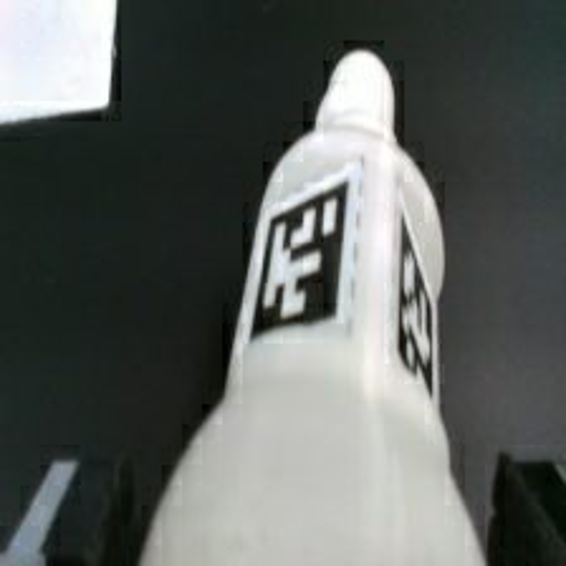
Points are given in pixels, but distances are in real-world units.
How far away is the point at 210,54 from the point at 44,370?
8.3 centimetres

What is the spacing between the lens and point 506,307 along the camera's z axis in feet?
0.40

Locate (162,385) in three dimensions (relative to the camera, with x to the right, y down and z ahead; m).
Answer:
(-0.036, 0.017, 0.114)

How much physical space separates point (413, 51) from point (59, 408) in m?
0.14

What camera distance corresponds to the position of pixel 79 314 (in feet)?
0.40

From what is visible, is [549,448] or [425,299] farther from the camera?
[549,448]

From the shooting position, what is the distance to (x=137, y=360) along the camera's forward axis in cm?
11.7

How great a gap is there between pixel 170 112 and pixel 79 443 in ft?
0.23

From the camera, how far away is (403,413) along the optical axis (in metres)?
0.06

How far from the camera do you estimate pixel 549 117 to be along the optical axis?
0.465ft

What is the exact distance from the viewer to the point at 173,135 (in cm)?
14.1

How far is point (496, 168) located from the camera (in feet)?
0.45

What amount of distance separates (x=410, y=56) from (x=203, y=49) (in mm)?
78

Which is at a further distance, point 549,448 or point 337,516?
point 549,448

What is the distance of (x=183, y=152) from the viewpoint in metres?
0.14

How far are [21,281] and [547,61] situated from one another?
0.19 metres

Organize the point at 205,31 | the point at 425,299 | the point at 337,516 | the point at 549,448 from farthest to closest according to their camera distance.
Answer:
the point at 205,31 > the point at 549,448 > the point at 425,299 > the point at 337,516

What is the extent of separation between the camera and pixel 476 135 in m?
0.14

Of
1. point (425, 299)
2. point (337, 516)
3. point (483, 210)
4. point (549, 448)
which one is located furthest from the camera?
point (483, 210)

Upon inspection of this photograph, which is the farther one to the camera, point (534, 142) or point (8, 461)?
point (534, 142)

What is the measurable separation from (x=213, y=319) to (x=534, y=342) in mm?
95

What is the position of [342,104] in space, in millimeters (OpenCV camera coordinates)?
(15, -26, 106)

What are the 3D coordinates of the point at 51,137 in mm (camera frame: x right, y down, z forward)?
(-83, -28, 141)
